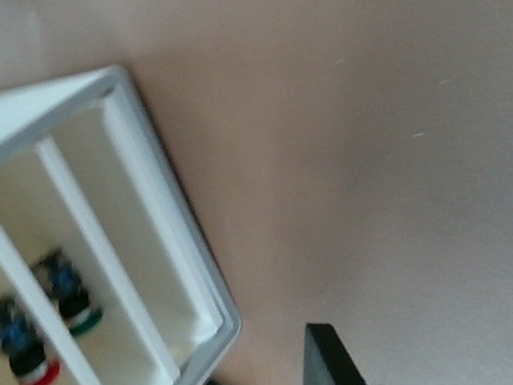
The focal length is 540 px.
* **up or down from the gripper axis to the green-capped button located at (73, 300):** down
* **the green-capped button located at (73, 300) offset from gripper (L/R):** left 0.095 metres
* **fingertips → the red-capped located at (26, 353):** 0.313 metres
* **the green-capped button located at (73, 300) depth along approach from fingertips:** 0.348 metres
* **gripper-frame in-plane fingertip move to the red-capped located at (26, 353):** left 0.116 metres, down 0.127 metres
